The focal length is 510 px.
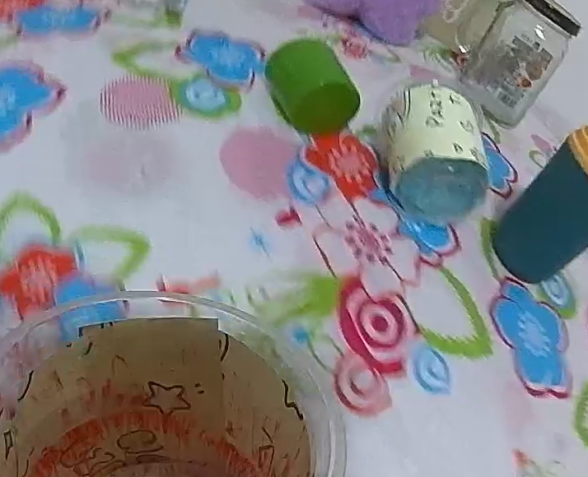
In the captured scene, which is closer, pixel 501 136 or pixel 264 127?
pixel 264 127

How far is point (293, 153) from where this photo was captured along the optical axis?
0.313m

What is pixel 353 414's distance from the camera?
0.214 meters

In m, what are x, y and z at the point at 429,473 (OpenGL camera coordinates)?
(0.068, -0.101, -0.210)

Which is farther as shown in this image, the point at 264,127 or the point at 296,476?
the point at 264,127

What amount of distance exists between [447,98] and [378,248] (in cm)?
10.7

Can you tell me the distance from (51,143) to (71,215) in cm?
5.6

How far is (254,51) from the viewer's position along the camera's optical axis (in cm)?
38.7

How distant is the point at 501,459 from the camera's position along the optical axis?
9.10 inches

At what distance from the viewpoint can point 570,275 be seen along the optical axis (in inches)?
14.40

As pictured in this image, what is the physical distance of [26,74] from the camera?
0.945 ft

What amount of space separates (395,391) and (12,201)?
0.206 metres

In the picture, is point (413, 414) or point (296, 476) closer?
point (296, 476)

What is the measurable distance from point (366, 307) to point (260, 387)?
0.151 m

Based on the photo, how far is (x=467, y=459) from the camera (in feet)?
0.731

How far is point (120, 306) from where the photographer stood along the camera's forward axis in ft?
0.369

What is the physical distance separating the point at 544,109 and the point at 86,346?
64.3 centimetres

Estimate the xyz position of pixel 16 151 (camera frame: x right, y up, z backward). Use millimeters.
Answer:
(-144, 53, -242)

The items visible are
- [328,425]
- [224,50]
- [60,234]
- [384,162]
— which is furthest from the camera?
[224,50]

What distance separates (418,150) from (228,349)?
0.205 meters

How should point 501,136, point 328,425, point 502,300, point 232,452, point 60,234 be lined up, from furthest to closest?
point 501,136, point 502,300, point 60,234, point 232,452, point 328,425

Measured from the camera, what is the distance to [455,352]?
10.25 inches

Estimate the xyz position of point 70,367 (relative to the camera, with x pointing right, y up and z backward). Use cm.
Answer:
(-5.1, -2.9, -10.5)
